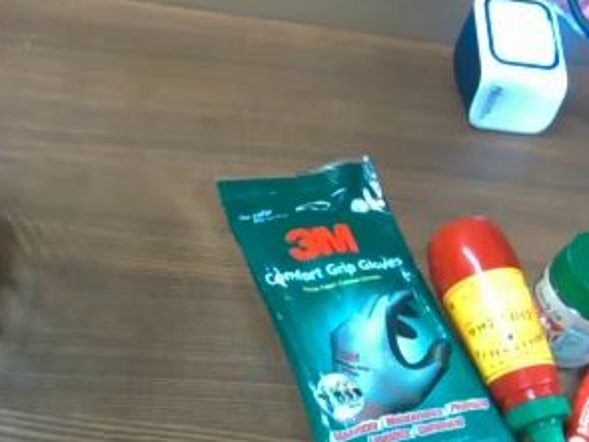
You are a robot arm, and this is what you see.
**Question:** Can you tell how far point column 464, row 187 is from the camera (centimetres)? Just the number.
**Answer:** 61.1

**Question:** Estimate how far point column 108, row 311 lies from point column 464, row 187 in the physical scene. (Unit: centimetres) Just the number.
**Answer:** 34.3

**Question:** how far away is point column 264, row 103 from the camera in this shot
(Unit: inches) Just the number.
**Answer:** 25.2

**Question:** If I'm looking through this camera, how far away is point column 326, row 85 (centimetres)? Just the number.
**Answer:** 67.8

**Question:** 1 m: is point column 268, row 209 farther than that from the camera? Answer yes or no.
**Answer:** No

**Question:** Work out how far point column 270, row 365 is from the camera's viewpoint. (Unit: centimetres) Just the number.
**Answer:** 44.1

